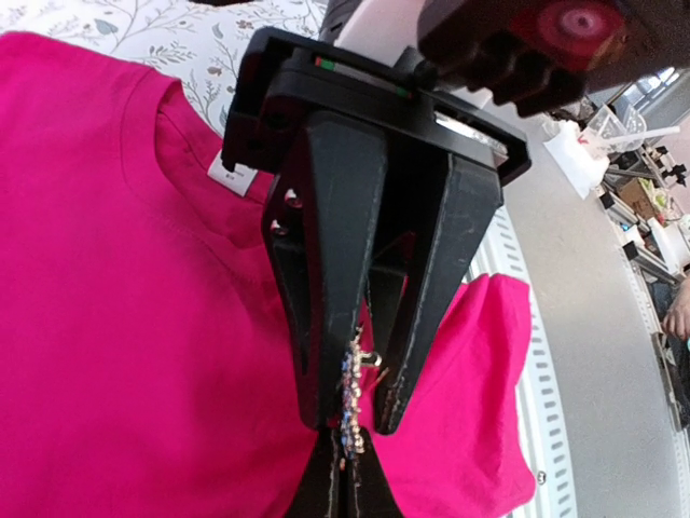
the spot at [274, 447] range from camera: 142 mm
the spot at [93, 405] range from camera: 116 mm
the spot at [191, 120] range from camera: 207 mm
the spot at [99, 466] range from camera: 105 mm
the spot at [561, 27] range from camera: 45 mm
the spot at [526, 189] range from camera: 392 mm
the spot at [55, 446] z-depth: 99 mm
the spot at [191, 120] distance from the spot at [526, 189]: 363 mm
